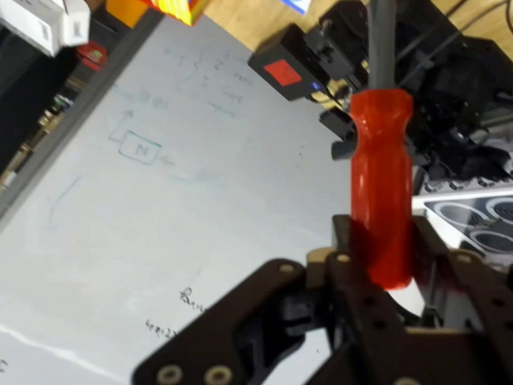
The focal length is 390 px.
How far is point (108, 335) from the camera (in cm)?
105.2
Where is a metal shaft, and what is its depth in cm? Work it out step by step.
Position in the image: (381, 53)
Endpoints: (368, 44), (394, 44)
Apparent span = 394 - 368 = 26 px
True span ~ 1.1 cm
Distance from the camera = focal length * true span / apparent span = 390 * 1.1 / 26 = 16.5 cm
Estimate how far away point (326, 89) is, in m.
0.680
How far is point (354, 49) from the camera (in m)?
0.466
